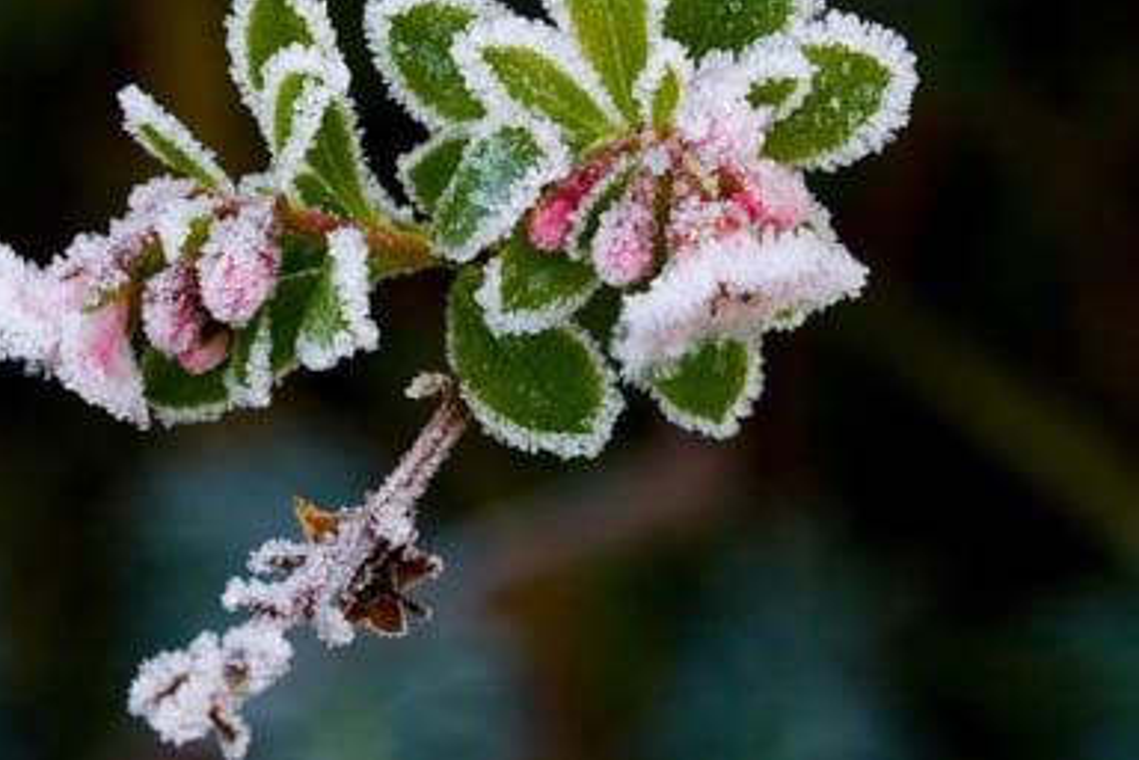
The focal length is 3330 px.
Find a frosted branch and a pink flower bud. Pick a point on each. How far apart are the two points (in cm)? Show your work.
Frosted branch: at (306, 595), depth ≈ 19.4 cm
Pink flower bud: at (238, 265), depth ≈ 19.2 cm
Gap in the image plane ≈ 2.0 cm
Depth gap = 19.4 - 19.2 = 0.2 cm
Distance = √(gap in the image plane² + depth gap²) = √(2.0² + 0.2²) = 2.0 cm
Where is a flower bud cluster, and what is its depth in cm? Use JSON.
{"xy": [129, 286], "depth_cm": 19.4}
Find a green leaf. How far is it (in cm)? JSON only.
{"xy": [606, 7], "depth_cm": 19.8}
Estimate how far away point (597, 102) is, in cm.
19.6
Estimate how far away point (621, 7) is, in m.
0.198
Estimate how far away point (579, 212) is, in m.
0.192
